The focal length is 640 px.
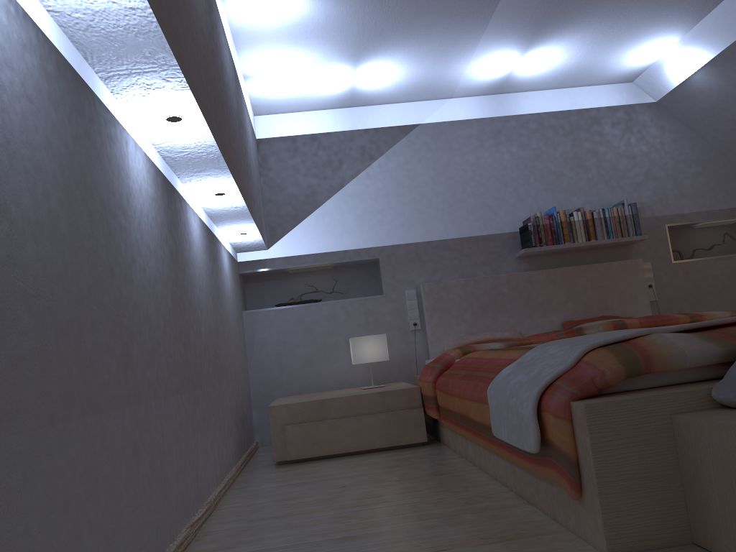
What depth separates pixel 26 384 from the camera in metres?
1.11

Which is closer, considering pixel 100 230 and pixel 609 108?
pixel 100 230

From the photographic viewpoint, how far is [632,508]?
1.52 metres

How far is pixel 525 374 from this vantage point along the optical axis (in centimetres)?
198

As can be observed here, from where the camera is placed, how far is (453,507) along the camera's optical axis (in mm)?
2136

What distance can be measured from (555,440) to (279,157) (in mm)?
3490

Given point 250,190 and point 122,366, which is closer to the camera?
point 122,366

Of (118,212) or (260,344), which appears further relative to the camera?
(260,344)

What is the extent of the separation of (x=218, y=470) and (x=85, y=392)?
162cm

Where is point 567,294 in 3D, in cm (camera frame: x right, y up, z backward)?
(144, -13, -460)

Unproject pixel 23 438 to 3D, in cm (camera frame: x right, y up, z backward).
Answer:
(-58, -28, -108)

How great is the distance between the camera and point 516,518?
6.30ft

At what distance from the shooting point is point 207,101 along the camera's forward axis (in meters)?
2.21

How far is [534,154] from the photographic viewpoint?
4.83 m

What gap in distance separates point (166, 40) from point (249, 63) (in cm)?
242

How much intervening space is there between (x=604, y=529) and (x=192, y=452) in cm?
150

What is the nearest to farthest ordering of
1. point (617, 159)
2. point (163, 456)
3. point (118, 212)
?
point (118, 212) < point (163, 456) < point (617, 159)

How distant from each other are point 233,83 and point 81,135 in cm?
192

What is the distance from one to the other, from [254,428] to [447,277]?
174 cm

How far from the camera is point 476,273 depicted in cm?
468

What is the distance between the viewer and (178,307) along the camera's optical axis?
2418 mm

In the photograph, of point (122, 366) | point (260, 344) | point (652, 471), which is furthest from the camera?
point (260, 344)

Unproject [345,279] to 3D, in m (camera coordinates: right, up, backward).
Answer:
(-0.17, -0.03, -4.90)
